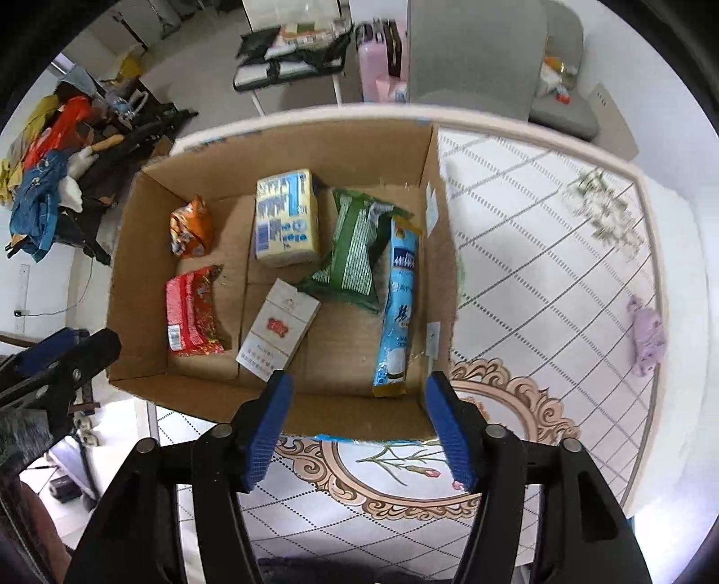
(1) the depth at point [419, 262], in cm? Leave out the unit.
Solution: 28.2
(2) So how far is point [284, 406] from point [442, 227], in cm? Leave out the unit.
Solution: 17.2
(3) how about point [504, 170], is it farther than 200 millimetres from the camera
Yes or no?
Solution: Yes.
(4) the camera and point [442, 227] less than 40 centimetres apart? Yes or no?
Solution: Yes.
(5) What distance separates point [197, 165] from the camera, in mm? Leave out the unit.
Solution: 245
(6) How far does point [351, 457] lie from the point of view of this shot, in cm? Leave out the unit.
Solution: 28.4
